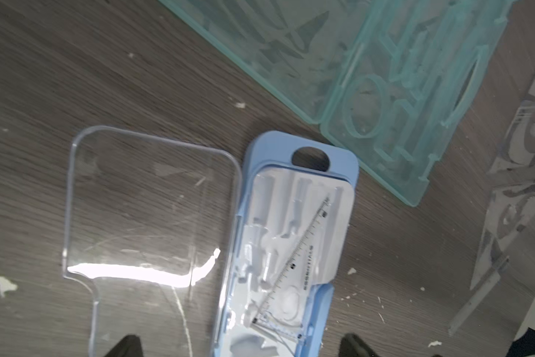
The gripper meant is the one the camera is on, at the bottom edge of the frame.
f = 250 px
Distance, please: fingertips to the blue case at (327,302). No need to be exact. approx. 155 mm
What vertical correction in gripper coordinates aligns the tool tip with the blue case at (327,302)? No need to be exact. 81 mm down
